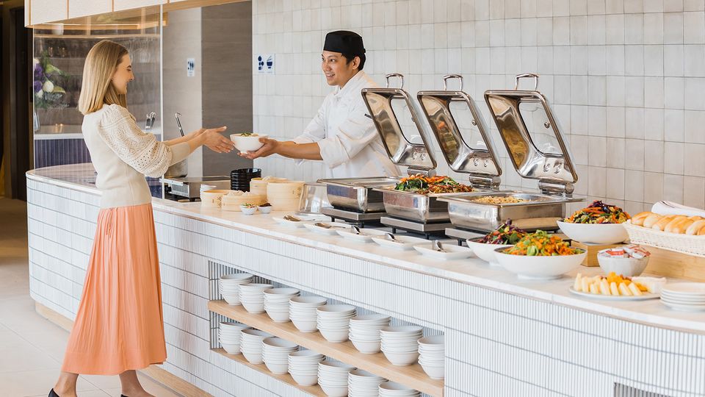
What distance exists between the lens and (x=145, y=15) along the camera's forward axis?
500cm

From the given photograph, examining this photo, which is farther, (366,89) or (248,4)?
(248,4)

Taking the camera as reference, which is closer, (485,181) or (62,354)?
(485,181)

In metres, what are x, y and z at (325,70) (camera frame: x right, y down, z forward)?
(-0.14, -0.67, 4.71)

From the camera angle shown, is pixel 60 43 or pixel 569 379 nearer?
pixel 569 379

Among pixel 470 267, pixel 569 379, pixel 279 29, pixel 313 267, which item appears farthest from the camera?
pixel 279 29

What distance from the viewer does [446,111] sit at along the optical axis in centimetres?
372

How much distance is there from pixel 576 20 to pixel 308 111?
2942 mm

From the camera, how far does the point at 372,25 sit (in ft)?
22.2

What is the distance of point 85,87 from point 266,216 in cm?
100

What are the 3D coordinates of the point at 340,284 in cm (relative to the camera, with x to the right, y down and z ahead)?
(-5, 32, 339)

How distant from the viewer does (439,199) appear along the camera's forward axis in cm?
338

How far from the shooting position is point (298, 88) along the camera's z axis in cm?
762

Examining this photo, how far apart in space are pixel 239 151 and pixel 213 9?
439 cm

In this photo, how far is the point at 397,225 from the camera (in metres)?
3.55

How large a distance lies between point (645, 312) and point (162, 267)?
9.47ft

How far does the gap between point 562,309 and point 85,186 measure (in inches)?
148

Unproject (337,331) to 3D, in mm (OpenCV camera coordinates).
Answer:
(-58, 510, 3471)

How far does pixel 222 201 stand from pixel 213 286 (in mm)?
464

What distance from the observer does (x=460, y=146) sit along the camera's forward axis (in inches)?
149

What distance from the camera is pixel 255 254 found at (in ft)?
12.8

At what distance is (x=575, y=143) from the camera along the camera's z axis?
207 inches

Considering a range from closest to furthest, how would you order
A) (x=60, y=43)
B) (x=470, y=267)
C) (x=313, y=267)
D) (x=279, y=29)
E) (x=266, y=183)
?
(x=470, y=267)
(x=313, y=267)
(x=266, y=183)
(x=60, y=43)
(x=279, y=29)
